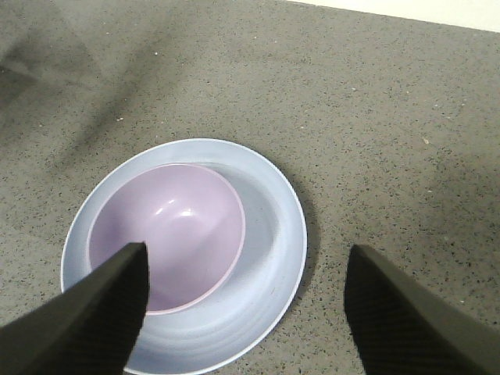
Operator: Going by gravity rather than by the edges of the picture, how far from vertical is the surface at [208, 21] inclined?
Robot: 90°
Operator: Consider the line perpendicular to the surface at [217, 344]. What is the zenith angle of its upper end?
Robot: 31°
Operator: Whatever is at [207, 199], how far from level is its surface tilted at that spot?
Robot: 62°
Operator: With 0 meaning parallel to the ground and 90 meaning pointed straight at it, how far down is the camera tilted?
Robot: 59°
